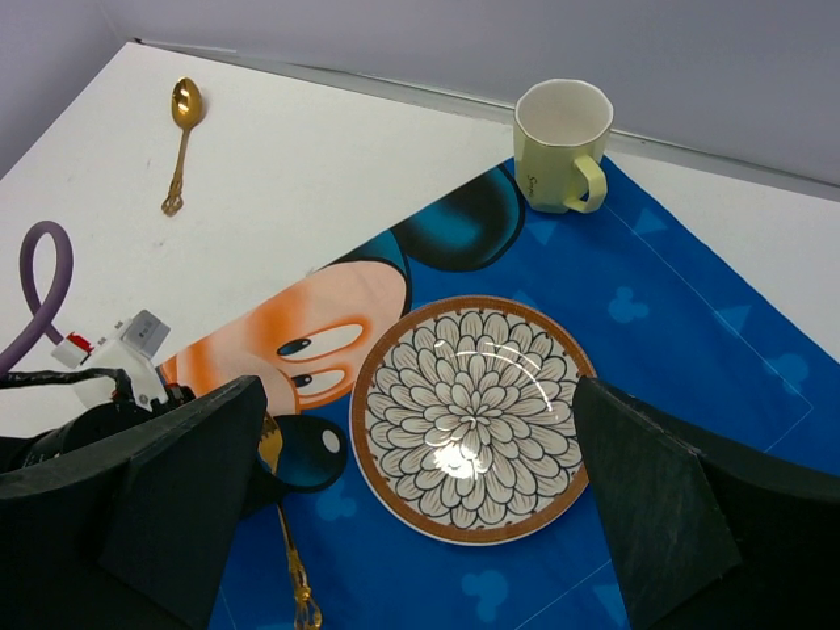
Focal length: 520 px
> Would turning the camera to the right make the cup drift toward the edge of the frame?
No
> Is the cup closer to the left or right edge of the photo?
Right
